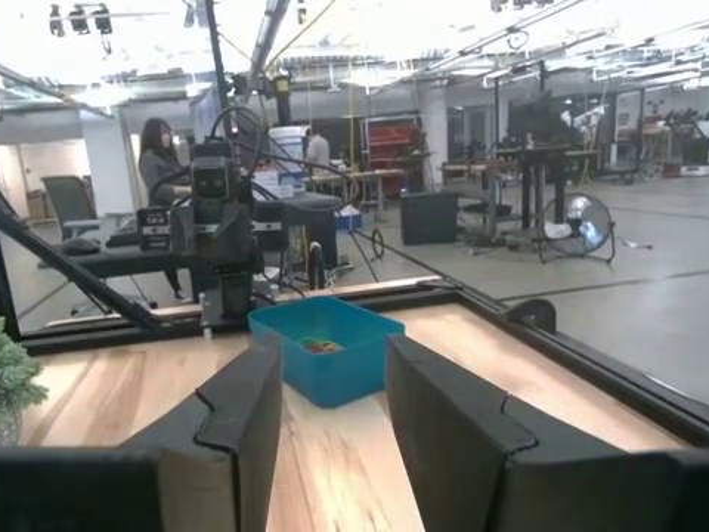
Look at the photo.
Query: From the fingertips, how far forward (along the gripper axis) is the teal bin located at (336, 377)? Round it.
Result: 34 cm
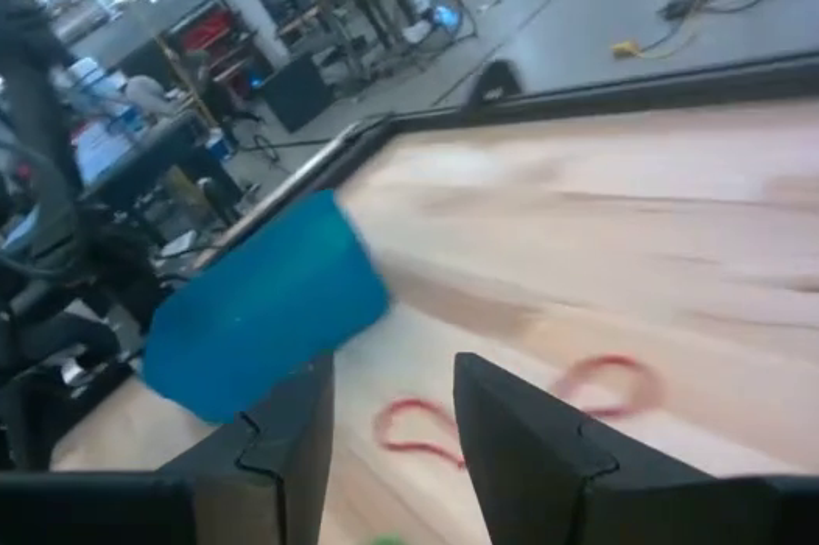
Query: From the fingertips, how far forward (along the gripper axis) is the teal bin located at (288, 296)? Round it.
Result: 22 cm
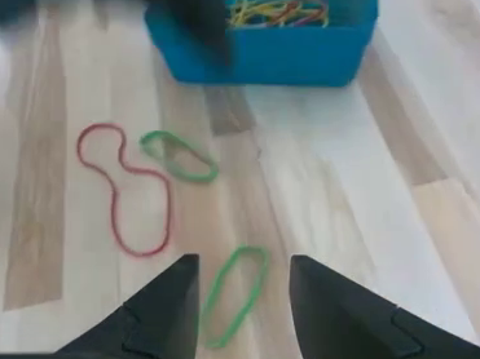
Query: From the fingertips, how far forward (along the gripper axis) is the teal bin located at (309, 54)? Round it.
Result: 25 cm
